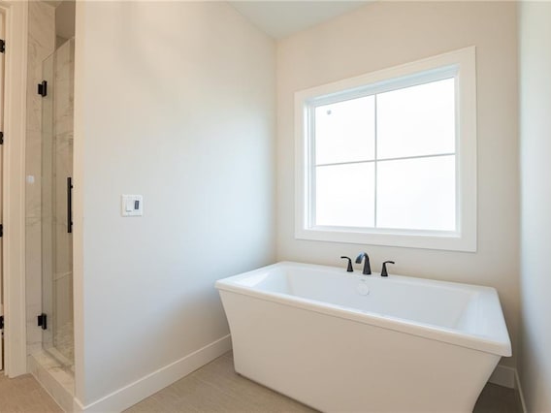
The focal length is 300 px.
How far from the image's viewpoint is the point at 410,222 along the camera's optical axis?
7.56ft

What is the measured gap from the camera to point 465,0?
199 centimetres

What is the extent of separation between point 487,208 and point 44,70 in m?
3.14

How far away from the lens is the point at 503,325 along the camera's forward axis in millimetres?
1297

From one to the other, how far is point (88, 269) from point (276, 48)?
8.20 ft

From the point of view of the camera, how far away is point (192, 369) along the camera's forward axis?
204cm

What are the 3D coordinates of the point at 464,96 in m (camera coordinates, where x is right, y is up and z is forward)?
(1.25, 0.73, 2.01)

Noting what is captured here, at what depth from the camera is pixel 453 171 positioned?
2143mm

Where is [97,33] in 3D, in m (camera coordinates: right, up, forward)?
(-0.94, 0.92, 1.54)

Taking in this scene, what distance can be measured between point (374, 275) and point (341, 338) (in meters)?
0.81

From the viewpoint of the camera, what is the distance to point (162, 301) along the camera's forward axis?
187 cm

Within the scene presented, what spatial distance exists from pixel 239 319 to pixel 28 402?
127 cm

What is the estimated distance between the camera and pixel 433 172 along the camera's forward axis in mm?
2226

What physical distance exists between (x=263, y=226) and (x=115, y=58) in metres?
1.66

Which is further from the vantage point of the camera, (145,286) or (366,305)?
(366,305)

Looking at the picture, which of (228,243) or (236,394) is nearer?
(236,394)

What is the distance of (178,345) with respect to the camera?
6.49 ft

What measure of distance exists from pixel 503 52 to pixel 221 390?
2.73 metres

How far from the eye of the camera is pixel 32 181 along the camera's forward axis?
199 cm

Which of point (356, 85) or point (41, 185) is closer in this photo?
point (41, 185)

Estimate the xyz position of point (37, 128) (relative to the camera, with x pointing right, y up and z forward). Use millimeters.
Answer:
(-1654, 542, 2008)
